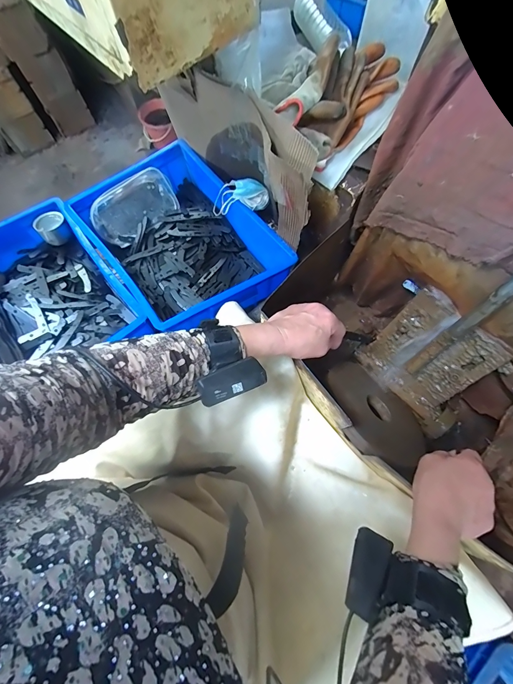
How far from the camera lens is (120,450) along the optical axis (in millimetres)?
397

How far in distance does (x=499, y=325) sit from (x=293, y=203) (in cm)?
35.5

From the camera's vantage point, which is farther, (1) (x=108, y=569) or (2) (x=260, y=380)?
(2) (x=260, y=380)

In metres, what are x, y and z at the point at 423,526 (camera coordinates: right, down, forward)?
(0.169, 0.187, 0.318)

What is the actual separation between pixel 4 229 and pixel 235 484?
691mm

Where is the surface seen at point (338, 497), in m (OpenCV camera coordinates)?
(0.115, 0.218, 0.440)

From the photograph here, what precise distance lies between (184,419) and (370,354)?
363mm

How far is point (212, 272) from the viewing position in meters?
0.719

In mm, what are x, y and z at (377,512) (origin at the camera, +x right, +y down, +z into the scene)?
(156, 220, 405)

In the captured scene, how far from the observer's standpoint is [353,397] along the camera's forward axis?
0.477 meters

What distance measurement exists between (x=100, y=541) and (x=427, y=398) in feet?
1.730

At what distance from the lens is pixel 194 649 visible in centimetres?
18.6

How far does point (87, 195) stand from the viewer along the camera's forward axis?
0.677m

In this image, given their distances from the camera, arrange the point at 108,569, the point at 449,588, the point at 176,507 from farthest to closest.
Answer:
the point at 176,507, the point at 449,588, the point at 108,569

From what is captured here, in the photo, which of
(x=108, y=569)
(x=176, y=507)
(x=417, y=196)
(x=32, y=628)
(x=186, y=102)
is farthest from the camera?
(x=186, y=102)

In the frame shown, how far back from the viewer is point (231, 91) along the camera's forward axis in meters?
0.503

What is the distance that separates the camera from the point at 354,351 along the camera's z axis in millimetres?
593

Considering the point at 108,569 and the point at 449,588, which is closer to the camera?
the point at 108,569

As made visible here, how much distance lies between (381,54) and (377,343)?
475 millimetres

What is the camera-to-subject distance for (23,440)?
21.0 cm

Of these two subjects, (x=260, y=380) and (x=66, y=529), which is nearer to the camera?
(x=66, y=529)

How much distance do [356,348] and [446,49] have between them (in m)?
0.416

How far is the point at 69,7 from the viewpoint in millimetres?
364
